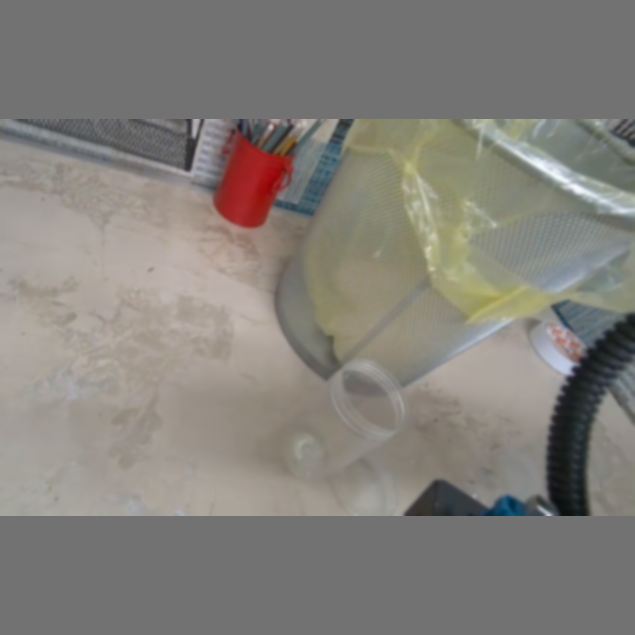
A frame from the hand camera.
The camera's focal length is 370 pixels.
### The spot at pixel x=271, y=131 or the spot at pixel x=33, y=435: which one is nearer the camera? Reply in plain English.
The spot at pixel x=33, y=435 is closest.

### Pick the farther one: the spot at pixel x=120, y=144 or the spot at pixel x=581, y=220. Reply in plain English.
The spot at pixel x=120, y=144 is further away.

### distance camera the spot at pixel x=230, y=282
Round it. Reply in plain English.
Depth: 46cm.

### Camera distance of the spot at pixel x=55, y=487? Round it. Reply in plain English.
That's 25cm.

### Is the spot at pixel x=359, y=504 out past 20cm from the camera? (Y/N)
Y

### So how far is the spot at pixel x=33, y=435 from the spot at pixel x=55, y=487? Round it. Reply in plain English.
They're about 5cm apart.

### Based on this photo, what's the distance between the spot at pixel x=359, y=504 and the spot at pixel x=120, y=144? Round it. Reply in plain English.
54cm

